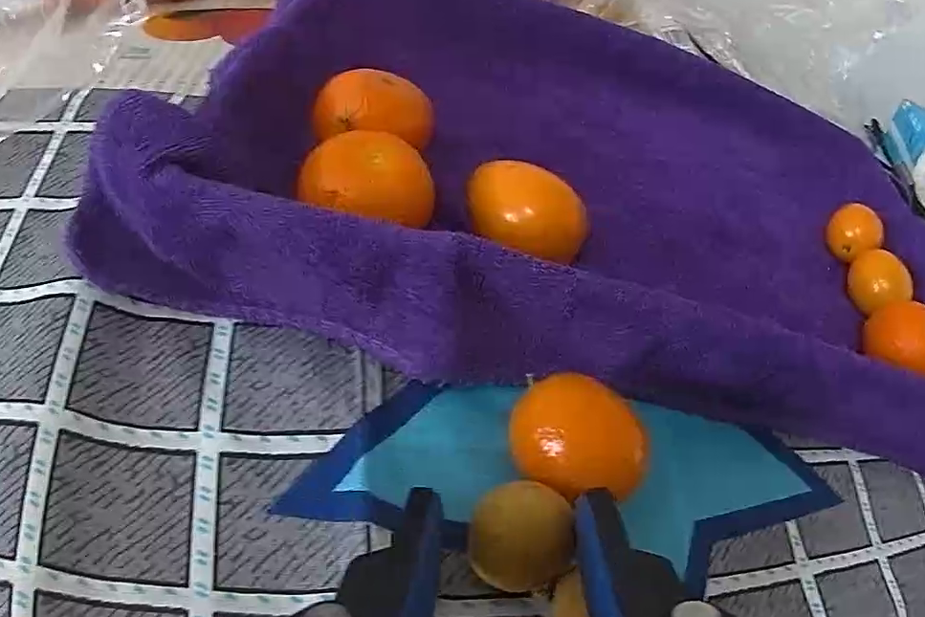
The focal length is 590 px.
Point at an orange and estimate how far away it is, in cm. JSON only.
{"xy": [579, 434], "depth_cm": 13.2}
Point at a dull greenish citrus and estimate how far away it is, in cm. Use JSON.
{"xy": [518, 534], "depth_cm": 11.9}
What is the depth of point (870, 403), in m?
0.176
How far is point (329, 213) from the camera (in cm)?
13.0
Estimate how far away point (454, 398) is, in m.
0.155
